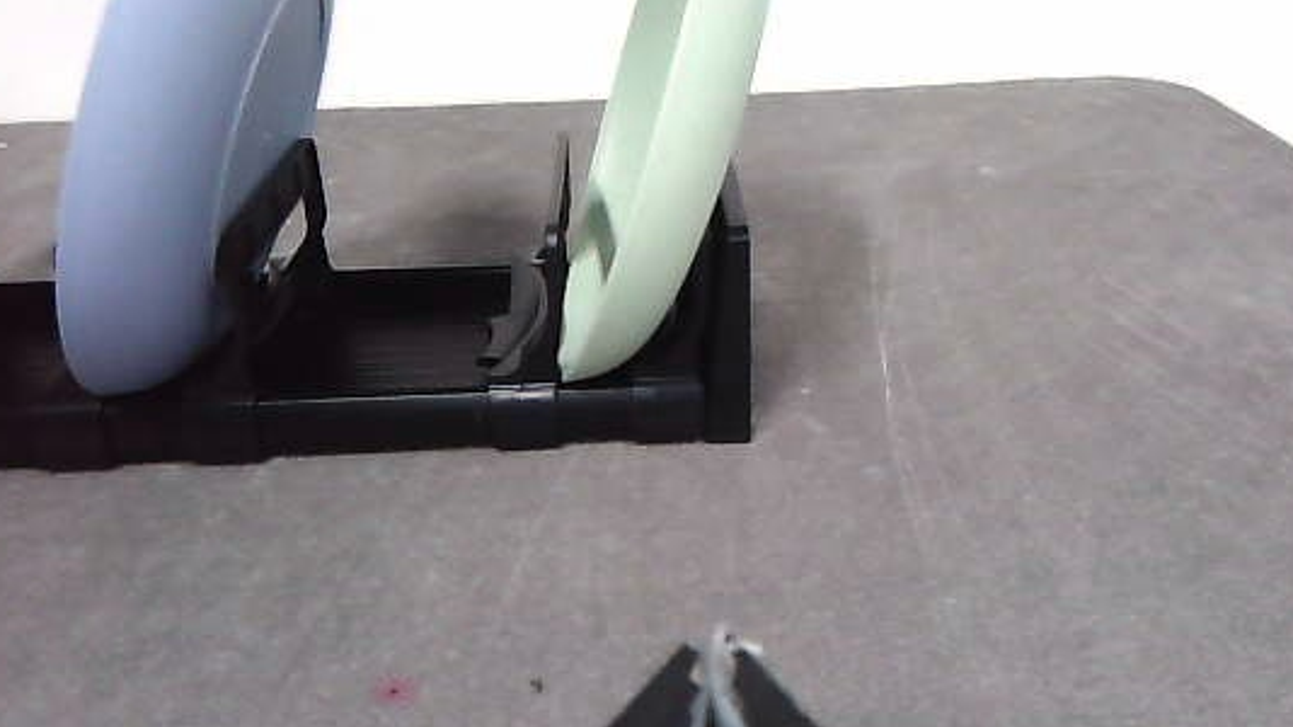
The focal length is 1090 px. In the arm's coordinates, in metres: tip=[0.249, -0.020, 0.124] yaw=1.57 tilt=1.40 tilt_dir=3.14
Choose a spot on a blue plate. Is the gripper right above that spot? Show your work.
Blue plate: at (182, 122)
Spot straight below the gripper: below the picture
Offset right in the picture ≈ -0.146 m
Offset up in the picture ≈ 0.199 m
Picture right, in the arm's axes = (cos(yaw), sin(yaw)) = (cos(1.57), sin(1.57)) = (0.001, 1.000)
Picture up, in the arm's axes = (-sin(yaw), cos(yaw)) = (-1.000, 0.001)
Move = offset right × picture right + offset up × picture up = -0.146 × (0.001, 1.000) + 0.199 × (-1.000, 0.001) = (-0.199, -0.146) m
Target = tip + move = (0.249, -0.020) + (-0.199, -0.146) = (0.050, -0.166) m
Distance to move = √((-0.199)² + (-0.146)²) = 0.247 m
Lined up (within 0.02 m)? 0.247 ≥ 0.02, so no
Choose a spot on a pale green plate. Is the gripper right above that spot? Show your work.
Pale green plate: at (671, 132)
Spot straight below the gripper: below the picture
Offset right in the picture ≈ -0.014 m
Offset up in the picture ≈ 0.194 m
Picture right, in the arm's axes = (cos(yaw), sin(yaw)) = (cos(1.57), sin(1.57)) = (0.001, 1.000)
Picture up, in the arm's axes = (-sin(yaw), cos(yaw)) = (-1.000, 0.001)
Move = offset right × picture right + offset up × picture up = -0.014 × (0.001, 1.000) + 0.194 × (-1.000, 0.001) = (-0.194, -0.014) m
Target = tip + move = (0.249, -0.020) + (-0.194, -0.014) = (0.055, -0.034) m
Distance to move = √((-0.194)² + (-0.014)²) = 0.195 m
Lined up (within 0.02 m)? 0.195 ≥ 0.02, so no
